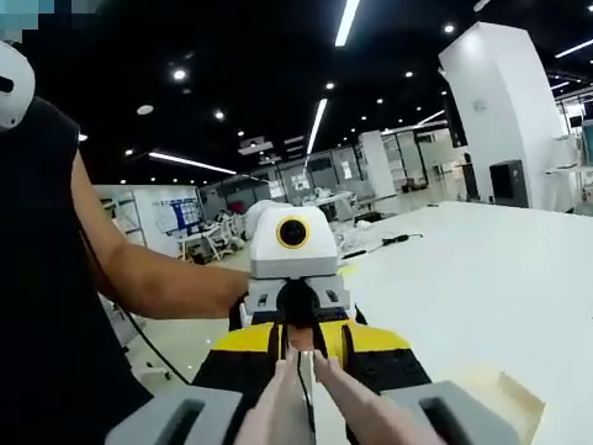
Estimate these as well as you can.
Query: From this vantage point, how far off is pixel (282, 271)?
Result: 0.22 m
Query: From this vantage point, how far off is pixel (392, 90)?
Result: 4.06 m
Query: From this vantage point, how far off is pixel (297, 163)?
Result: 5.20 m
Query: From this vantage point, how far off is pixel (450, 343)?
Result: 0.42 m
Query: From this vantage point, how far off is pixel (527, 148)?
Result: 1.84 m
